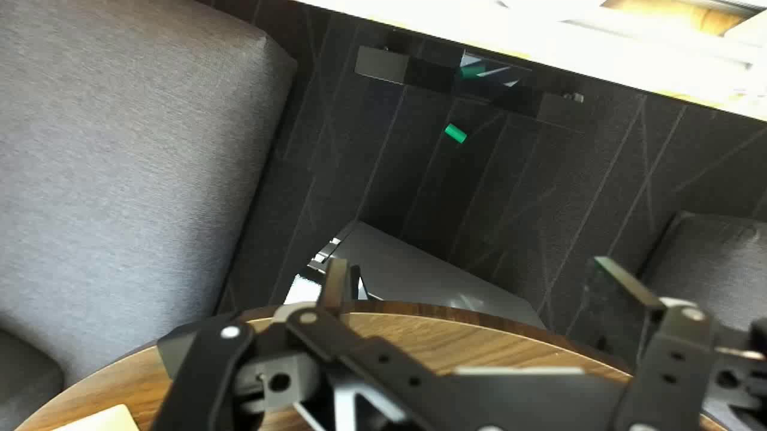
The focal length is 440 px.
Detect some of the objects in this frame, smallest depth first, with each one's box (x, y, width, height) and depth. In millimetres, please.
gray fabric sofa: [0, 0, 296, 430], 920 mm
green cylinder: [445, 123, 22, 21], 1223 mm

